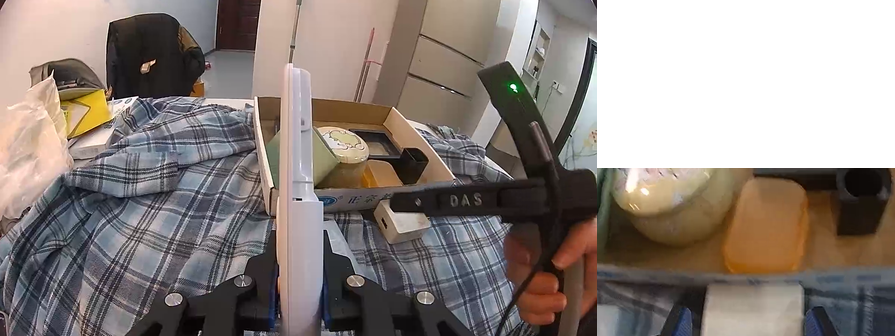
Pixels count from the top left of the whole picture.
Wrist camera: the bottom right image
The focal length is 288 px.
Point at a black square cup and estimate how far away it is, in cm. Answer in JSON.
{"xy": [860, 197], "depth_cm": 12.8}
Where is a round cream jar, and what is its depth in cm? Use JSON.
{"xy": [671, 184], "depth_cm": 14.5}
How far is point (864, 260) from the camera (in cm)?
15.4
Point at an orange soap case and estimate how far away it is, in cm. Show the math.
Location: (765, 227)
Edge pixels: (728, 225), (809, 225)
Size in the image = 809 - 728 = 81 px
Actual size ~ 4.5 cm
Depth = focal length * actual size / size in the image = 288 * 4.5 / 81 = 16.0 cm
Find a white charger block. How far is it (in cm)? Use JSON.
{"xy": [752, 328], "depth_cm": 13.2}
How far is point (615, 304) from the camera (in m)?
0.17
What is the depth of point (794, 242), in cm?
14.8
